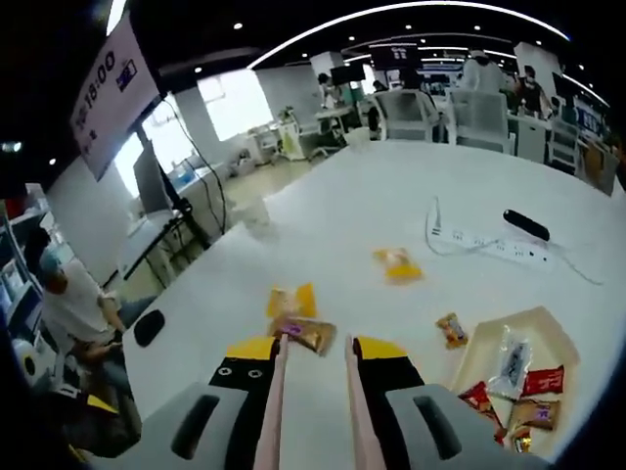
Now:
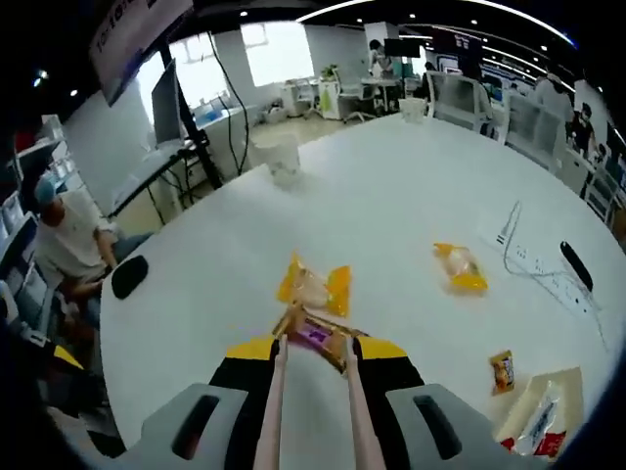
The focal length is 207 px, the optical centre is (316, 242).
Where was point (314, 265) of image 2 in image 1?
[287, 287]
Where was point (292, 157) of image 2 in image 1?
[263, 212]
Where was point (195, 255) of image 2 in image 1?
[201, 300]
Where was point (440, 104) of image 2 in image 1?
[390, 121]
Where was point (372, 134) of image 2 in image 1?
[328, 173]
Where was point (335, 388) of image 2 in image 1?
[315, 369]
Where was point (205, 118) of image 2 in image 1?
[181, 182]
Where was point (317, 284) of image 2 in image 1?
[290, 298]
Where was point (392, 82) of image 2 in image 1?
[346, 110]
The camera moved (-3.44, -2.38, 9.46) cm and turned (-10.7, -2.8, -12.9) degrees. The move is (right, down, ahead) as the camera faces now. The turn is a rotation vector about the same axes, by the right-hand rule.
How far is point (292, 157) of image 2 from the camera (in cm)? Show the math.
Match in image 1: (263, 212)
Lens distortion: small
With the camera's turn undone = (263, 212) rotated by (10.7, 2.8, 12.9) degrees = (284, 161)
Shift in x = 284 - 292 = -8 px, too small to triangulate
Estimated depth ~ 34.2 cm
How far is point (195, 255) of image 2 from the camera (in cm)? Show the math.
Match in image 1: (201, 300)
Lens distortion: too large to triangulate
Estimated depth ~ 28.5 cm
